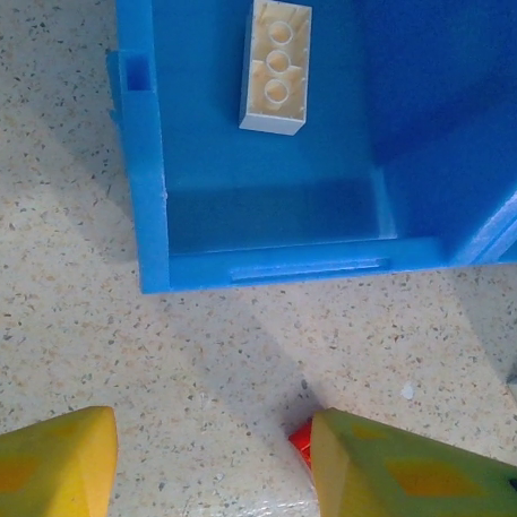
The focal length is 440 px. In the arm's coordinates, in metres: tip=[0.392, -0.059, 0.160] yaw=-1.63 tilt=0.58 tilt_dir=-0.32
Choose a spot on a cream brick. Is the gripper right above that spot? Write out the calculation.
Cream brick: pixel (275, 65)
Where the gripper would land: (169, 357)
Offset right in the image ≈ 0.052 m
Offset up in the image ≈ 0.153 m
Image right, in the arm's axes = (cos(yaw), sin(yaw)) = (cos(-1.63), sin(-1.63)) = (-0.059, -0.998)
Image up, in the arm's axes = (-sin(yaw), cos(yaw)) = (0.998, -0.059)
Move = offset right × image right + offset up × image up = 0.052 × (-0.059, -0.998) + 0.153 × (0.998, -0.059) = (0.150, -0.061) m
New position = tip + move = (0.392, -0.059) + (0.150, -0.061) = (0.542, -0.120) m
Length of the move = √(0.150² + (-0.061)²) = 0.162 m
Lined up (within 0.02 m)? 0.162 ≥ 0.02, so no
